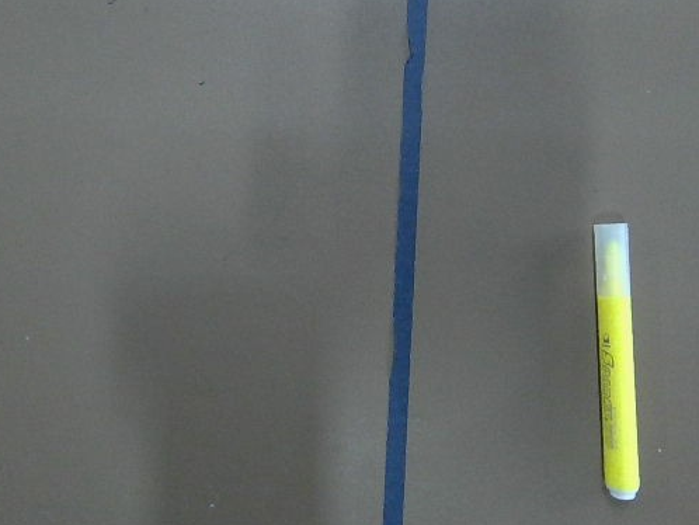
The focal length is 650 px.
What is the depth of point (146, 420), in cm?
34.0
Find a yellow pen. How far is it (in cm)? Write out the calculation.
Pixel: (618, 360)
Edges: (609, 223), (622, 500)
Apparent span = sqrt((622 - 609)^2 + (500 - 223)^2) = 277 px
Physical span ≈ 13.5 cm
Distance = focal length * physical span / apparent span = 650 * 13.5 / 277 = 31.7 cm
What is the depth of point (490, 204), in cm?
32.8
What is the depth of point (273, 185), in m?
0.336
